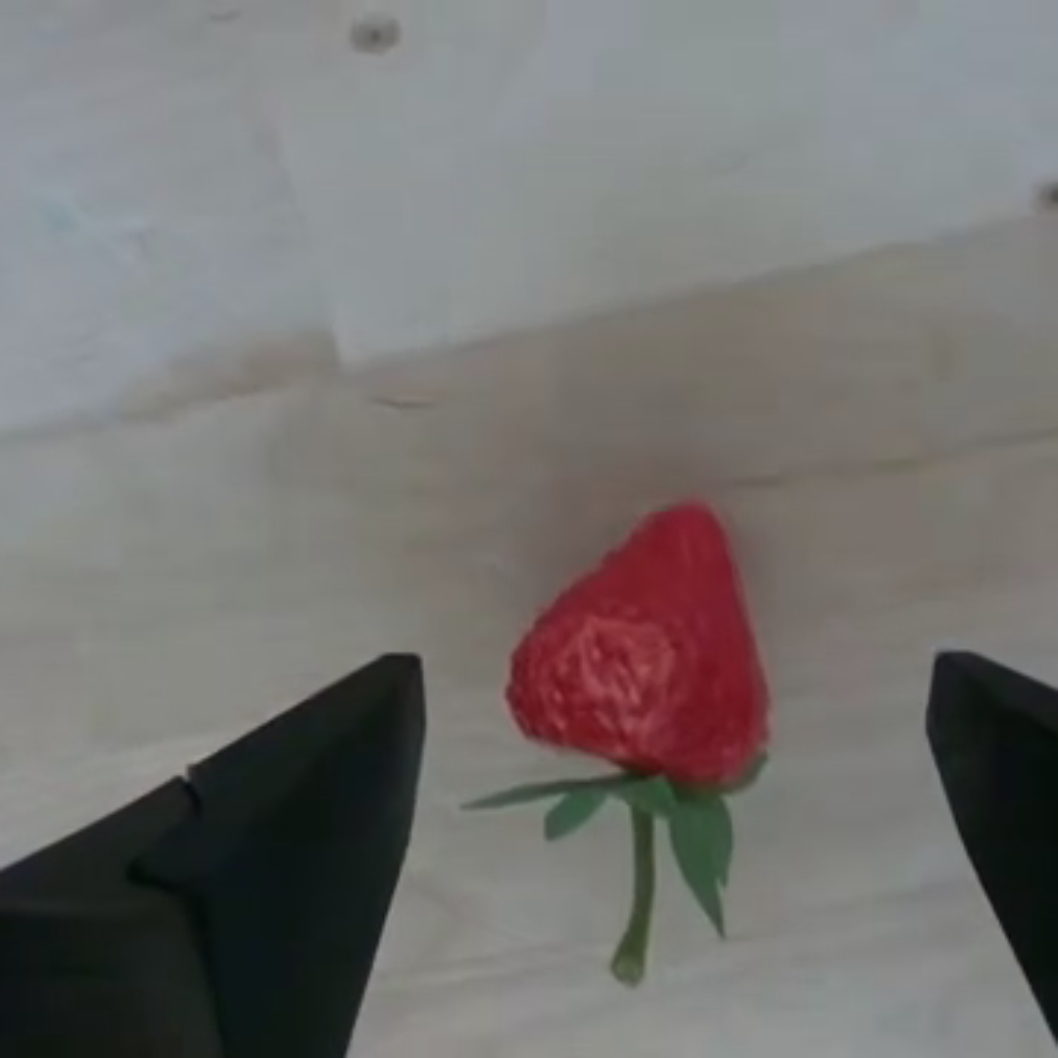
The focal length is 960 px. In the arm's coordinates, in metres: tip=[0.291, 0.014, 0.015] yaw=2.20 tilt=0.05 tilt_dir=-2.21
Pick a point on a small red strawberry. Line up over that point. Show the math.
Small red strawberry: at (642, 639)
Where the gripper would land: (686, 703)
Error right in the picture ~ -0.005 m
Error up in the picture ~ 0.009 m
Picture right, in the arm's axes = (cos(yaw), sin(yaw)) = (cos(2.20), sin(2.20)) = (-0.589, 0.808)
Picture up, in the arm's axes = (-sin(yaw), cos(yaw)) = (-0.808, -0.589)
Move = error right * picture right + error up * picture up = -0.005 * (-0.589, 0.808) + 0.009 * (-0.808, -0.589) = (-0.004, -0.009) m
Goal = tip + move = (0.291, 0.014) + (-0.004, -0.009) = (0.287, 0.005) m
Length of the move = sqrt((-0.004)**2 + (-0.009)**2) = 0.010 m
Lined up to begin with (within 0.02 m)? 0.010 < 0.02, so yes
